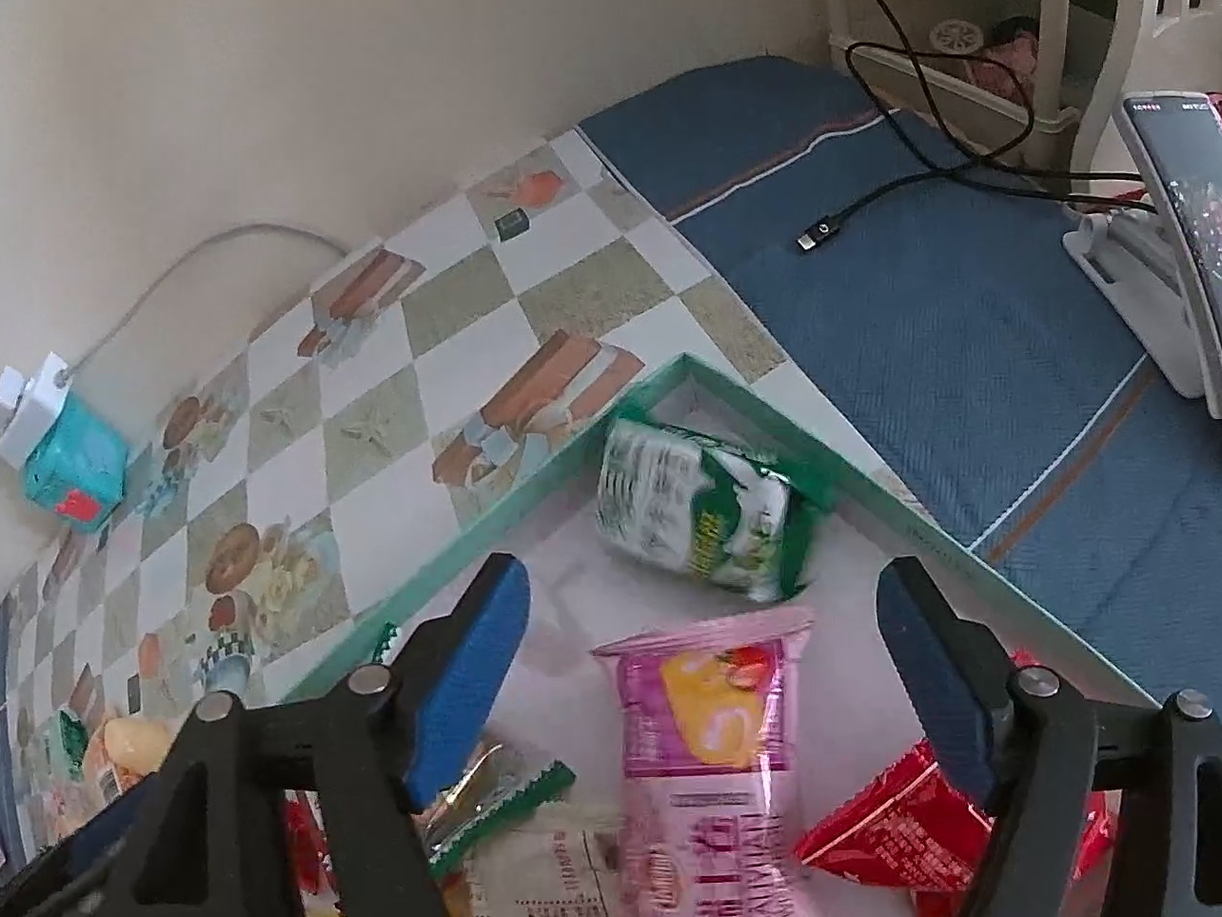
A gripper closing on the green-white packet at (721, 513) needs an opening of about 0.04 m.
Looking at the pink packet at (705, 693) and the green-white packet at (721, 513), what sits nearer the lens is the pink packet.
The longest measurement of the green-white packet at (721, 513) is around 0.07 m.
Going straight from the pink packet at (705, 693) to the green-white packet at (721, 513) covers 0.06 m.
